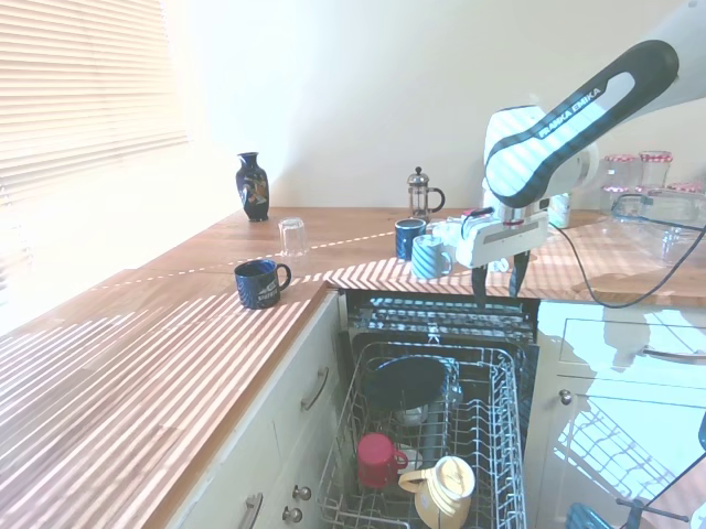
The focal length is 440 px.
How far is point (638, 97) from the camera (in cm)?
46.9
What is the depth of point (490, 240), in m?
0.750
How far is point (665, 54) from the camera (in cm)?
45.0
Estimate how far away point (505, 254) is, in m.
0.777
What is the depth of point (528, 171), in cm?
57.2
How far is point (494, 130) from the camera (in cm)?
69.5
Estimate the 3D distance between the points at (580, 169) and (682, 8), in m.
0.210
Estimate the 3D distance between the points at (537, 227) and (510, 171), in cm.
25.5
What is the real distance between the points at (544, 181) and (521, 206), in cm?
5.0
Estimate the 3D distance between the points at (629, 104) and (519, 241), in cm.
33.7
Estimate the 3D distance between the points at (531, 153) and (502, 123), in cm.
13.9
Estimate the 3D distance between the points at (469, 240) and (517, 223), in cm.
9.8
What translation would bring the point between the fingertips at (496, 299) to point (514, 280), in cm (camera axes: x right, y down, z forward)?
3.5, -3.6, 0.4
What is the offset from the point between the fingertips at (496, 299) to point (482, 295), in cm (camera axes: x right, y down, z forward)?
-4.0, -0.9, -4.3
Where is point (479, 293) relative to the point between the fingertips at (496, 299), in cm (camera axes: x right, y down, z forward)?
-4.5, -1.3, -3.8
